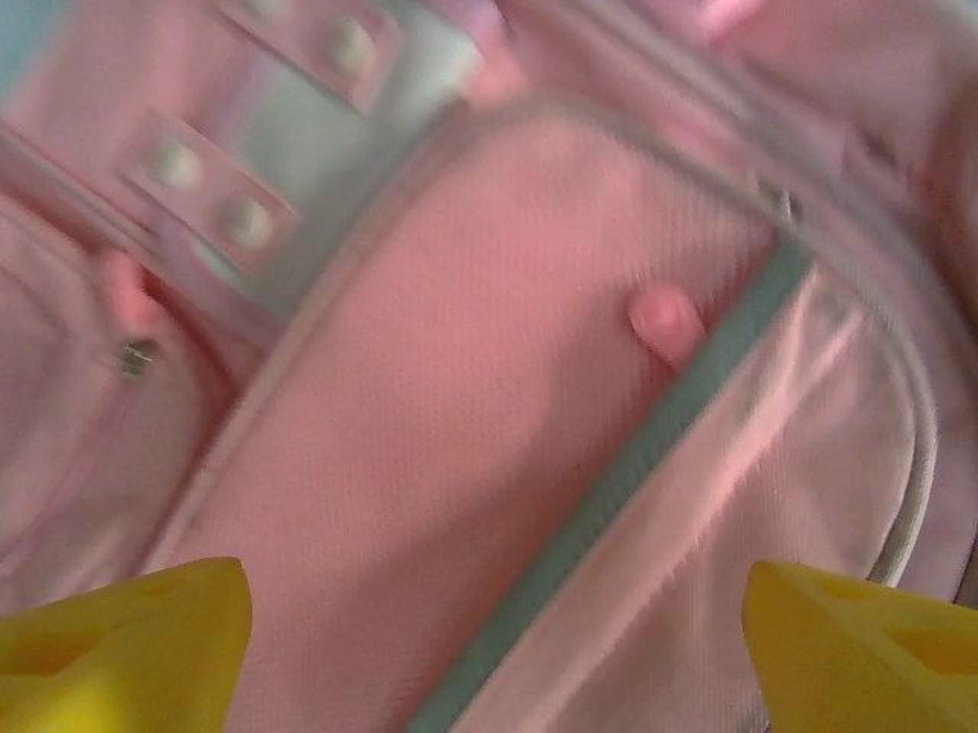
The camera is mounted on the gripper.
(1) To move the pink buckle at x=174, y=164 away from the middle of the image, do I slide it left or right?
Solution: Left.
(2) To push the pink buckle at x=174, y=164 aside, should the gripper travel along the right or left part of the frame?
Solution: Left.
